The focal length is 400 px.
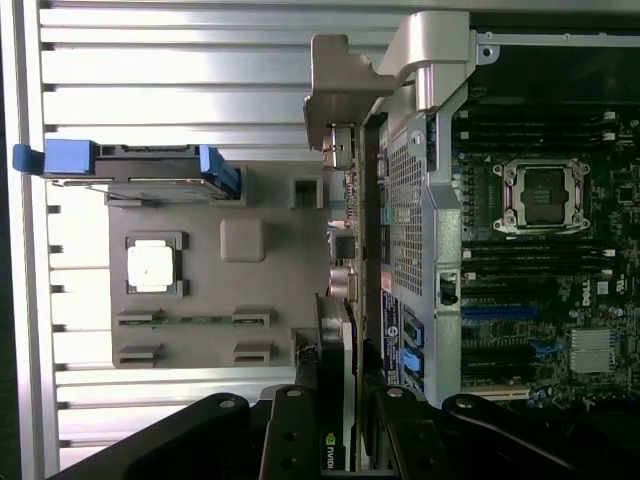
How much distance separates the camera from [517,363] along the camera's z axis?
40.1cm

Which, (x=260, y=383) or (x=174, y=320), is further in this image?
(x=260, y=383)

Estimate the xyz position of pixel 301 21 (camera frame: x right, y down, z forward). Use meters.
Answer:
(-0.018, -0.226, 0.396)

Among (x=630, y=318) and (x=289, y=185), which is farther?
(x=630, y=318)

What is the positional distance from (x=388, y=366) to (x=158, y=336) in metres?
0.23

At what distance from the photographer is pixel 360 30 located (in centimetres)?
39.9

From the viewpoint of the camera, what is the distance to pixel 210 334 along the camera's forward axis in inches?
15.55

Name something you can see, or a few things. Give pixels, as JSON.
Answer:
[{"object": "silver end bracket", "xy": [341, 95]}]

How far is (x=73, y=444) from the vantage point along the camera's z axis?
0.40 metres

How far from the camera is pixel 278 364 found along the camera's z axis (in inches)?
15.63

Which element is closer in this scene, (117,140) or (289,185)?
(289,185)

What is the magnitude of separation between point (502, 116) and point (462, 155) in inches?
2.27

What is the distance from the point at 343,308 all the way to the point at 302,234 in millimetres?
255

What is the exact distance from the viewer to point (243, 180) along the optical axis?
1.172ft

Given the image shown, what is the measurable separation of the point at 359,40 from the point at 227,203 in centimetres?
21.5

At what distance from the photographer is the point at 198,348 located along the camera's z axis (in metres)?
0.40

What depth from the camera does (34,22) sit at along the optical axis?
0.39 m

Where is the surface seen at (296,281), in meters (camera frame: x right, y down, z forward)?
(-0.023, 0.037, 0.400)
